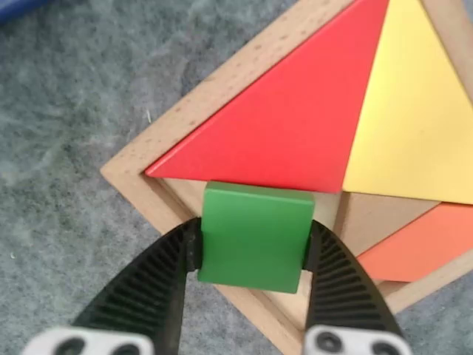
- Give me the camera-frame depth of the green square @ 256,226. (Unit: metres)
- Roughly 0.114 m from the viewpoint.
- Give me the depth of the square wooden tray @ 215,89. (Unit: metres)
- Roughly 0.117 m from the viewpoint.
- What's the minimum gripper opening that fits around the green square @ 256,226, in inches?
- Somewhere near 1.4 in.
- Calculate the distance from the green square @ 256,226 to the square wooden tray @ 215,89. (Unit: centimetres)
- 4.9 cm
